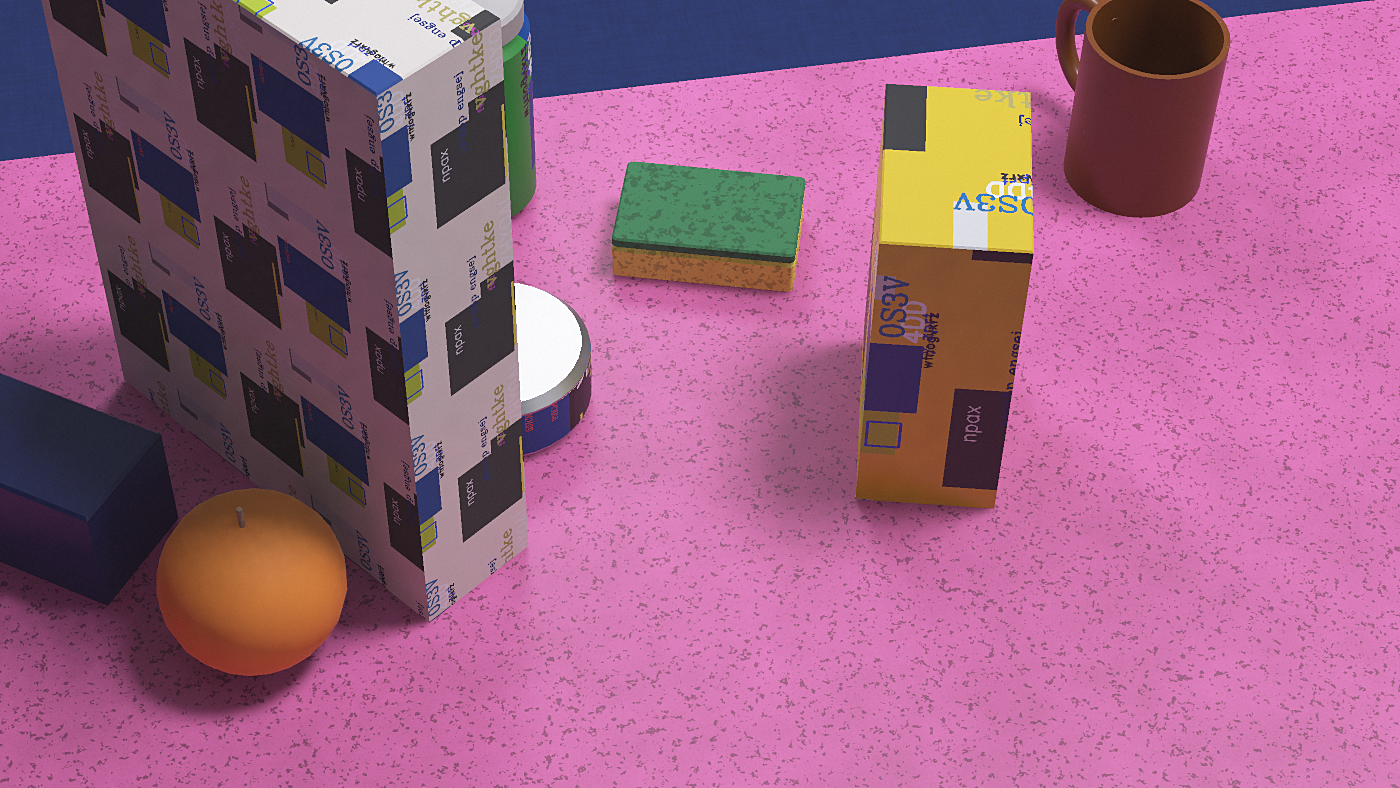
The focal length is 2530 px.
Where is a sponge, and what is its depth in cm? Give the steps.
Position in the image: (708, 226)
Endpoints: (616, 217), (800, 234)
Size in the image = √((800 - 616)² + (234 - 217)²) = 185 px
Real size ≈ 8.8 cm
Depth = focal length · real size / size in the image = 2530 · 8.8 / 185 = 120.3 cm
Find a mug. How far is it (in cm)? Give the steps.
Position in the image: (1137, 114)
Endpoints: (1072, 109), (1215, 109)
Size in the image = 1215 - 1072 = 143 px
Real size ≈ 6.8 cm
Depth = focal length · real size / size in the image = 2530 · 6.8 / 143 = 120.3 cm
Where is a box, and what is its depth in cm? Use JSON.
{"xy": [316, 257], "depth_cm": 94.8}
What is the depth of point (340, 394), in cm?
99.9
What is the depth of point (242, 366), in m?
1.052
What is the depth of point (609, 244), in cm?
122.1
